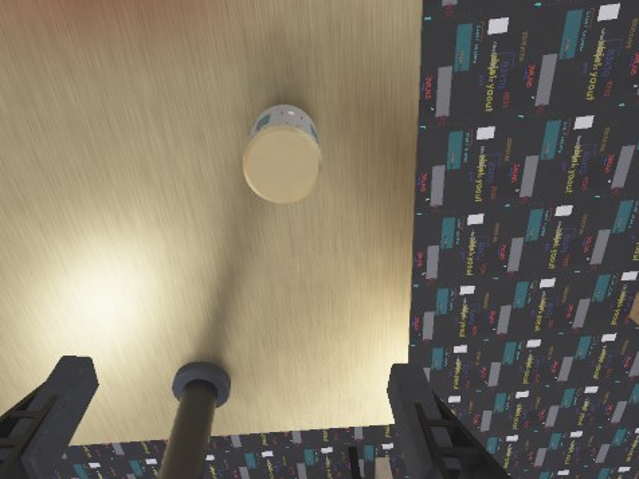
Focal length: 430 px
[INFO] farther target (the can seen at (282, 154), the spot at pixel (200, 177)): The spot at pixel (200, 177).
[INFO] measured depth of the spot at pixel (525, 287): 1509 mm.
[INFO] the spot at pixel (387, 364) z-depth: 658 mm.
